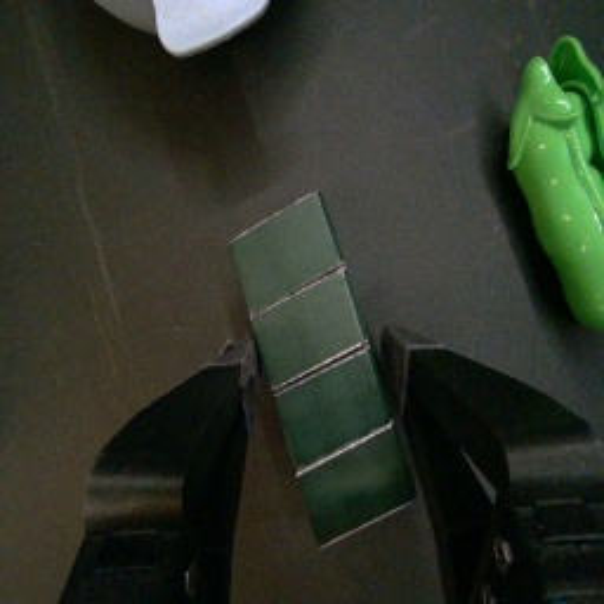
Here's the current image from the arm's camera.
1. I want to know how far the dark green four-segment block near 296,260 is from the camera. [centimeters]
About 12.8 cm from the camera.
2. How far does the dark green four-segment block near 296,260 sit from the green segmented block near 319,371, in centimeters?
Roughly 2.9 cm.
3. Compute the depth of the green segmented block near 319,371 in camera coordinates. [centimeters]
12.4 cm, roughly.
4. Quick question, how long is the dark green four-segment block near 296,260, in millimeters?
34 mm, roughly.
